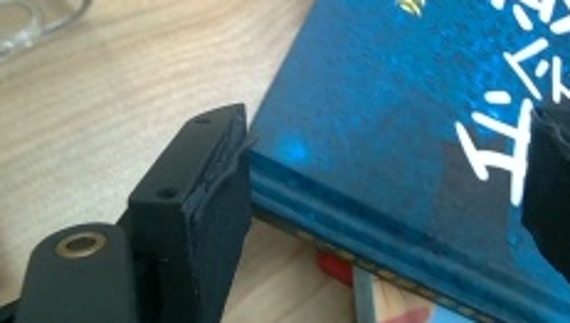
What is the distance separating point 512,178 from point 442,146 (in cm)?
1.8

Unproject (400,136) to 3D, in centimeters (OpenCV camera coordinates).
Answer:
(2.7, -0.6, 12.2)

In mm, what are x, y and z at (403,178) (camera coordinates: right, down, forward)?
(27, 4, 118)

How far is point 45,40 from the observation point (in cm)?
14.3

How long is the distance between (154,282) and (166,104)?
0.078 metres

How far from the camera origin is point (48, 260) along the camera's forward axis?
6.8 centimetres

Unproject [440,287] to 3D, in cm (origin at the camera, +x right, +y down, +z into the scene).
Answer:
(3.4, 2.7, 11.5)

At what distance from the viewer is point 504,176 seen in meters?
0.124

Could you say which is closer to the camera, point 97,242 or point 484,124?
point 97,242

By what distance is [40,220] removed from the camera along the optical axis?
0.128 metres

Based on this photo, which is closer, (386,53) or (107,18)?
(386,53)

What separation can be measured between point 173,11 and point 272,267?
7.7 cm

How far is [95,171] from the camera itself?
134 mm

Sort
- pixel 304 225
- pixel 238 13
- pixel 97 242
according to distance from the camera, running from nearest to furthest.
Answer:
1. pixel 97 242
2. pixel 304 225
3. pixel 238 13

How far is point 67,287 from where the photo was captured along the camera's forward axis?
0.063m

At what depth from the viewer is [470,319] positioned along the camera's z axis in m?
0.118

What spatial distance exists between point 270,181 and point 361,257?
0.028 metres

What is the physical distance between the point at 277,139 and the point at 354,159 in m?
0.021

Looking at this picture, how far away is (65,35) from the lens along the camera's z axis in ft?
0.474

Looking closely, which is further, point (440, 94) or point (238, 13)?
point (238, 13)

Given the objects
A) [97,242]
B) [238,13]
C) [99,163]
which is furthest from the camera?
[238,13]

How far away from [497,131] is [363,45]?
0.039m

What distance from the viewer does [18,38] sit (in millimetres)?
141
